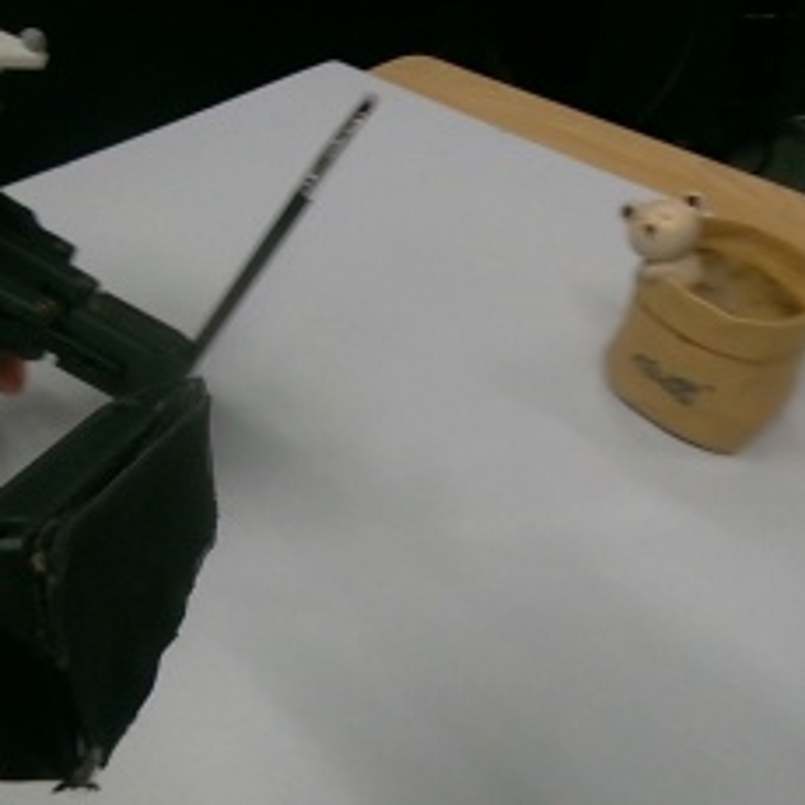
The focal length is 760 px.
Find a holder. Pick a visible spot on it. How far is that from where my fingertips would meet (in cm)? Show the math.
Where the fingertips would meet: at (509, 442), depth ~ 11.2 cm
Holder: at (719, 341), depth ~ 29.5 cm
Forward = object depth - fingertip depth = 29.5 - 11.2 = 18.3 cm
Right of the fingertips ~ 9.6 cm
Down from the fingertips ~ -2.6 cm
Straight-line distance = sqrt(forward**2 + right**2 + down**2) = sqrt(18.3**2 + 9.6**2 + (-2.6)**2) = 20.8 cm
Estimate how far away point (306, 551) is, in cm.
30.7
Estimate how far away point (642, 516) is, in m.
0.315
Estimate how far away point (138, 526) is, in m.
0.075
